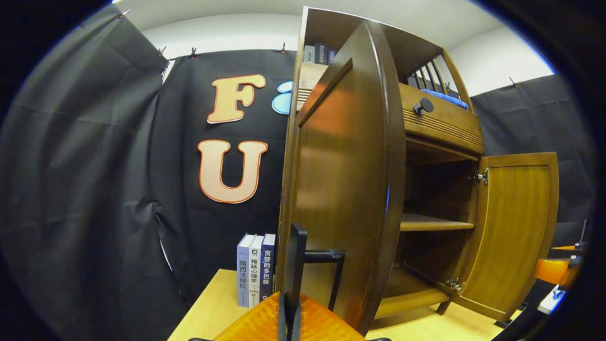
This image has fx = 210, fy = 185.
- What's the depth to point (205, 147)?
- The depth of point (205, 147) is 25.7 cm.
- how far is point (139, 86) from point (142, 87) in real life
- The distance from point (142, 87) to point (139, 86) is 0.6 cm.
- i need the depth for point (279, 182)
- In this image, the depth of point (279, 182) is roughly 26.3 cm.
